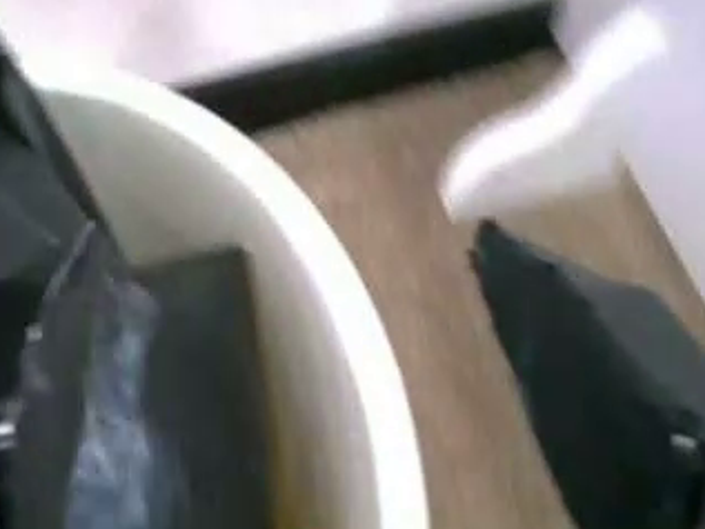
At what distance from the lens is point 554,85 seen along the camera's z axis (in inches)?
26.81

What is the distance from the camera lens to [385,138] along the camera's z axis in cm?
64.4

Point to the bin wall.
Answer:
(343, 458)

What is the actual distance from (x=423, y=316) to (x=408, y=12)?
0.196 meters

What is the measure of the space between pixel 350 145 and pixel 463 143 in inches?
3.82

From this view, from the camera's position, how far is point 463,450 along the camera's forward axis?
0.514m

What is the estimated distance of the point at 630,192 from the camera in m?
0.628

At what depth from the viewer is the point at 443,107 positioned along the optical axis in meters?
0.665

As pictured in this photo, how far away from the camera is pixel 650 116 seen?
0.596 metres

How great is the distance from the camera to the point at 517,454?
1.693 ft

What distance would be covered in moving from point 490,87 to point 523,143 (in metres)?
0.093

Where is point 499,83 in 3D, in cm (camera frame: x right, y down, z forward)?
(12.7, -12.2, 68.2)

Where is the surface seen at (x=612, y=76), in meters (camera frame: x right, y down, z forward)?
(0.189, -0.105, 0.583)

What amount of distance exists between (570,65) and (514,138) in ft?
0.401

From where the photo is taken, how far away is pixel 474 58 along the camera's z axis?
0.677m
